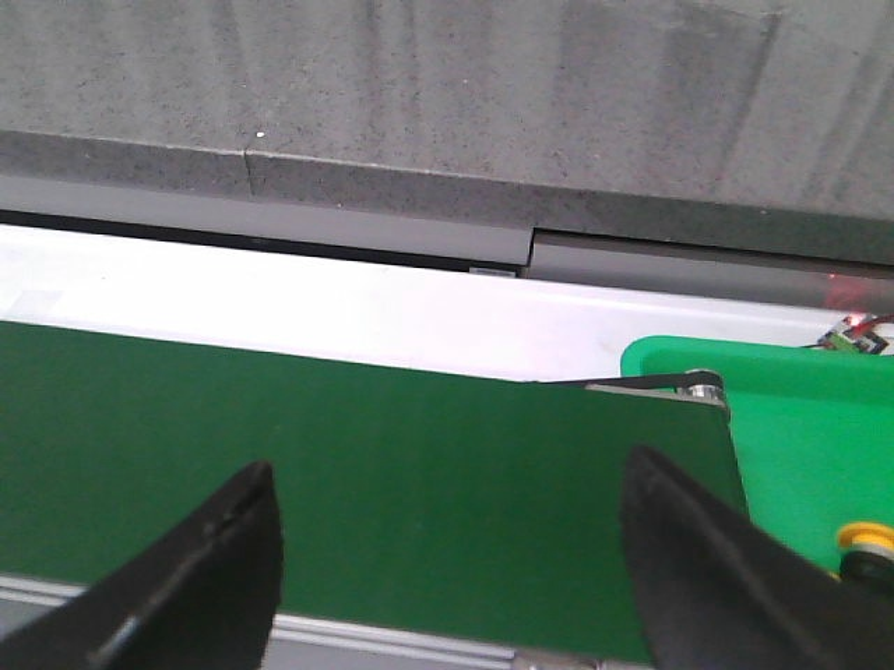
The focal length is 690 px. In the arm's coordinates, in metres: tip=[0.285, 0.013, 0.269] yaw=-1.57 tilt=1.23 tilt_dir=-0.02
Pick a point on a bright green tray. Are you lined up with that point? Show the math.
Bright green tray: at (782, 420)
Spot straight below the gripper: below the image
Error right in the image ≈ 0.235 m
Error up in the image ≈ 0.245 m
Image right, in the arm's axes = (cos(yaw), sin(yaw)) = (cos(-1.57), sin(-1.57)) = (0.001, -1.000)
Image up, in the arm's axes = (-sin(yaw), cos(yaw)) = (1.000, 0.001)
Move = error right · image right + error up · image up = 0.235 · (0.001, -1.000) + 0.245 · (1.000, 0.001) = (0.245, -0.235) m
Goal = tip + move = (0.285, 0.013) + (0.245, -0.235) = (0.530, -0.222) m
Distance to move = √(0.245² + (-0.235)²) = 0.339 m
Lined up (within 0.02 m)? 0.339 ≥ 0.02, so no
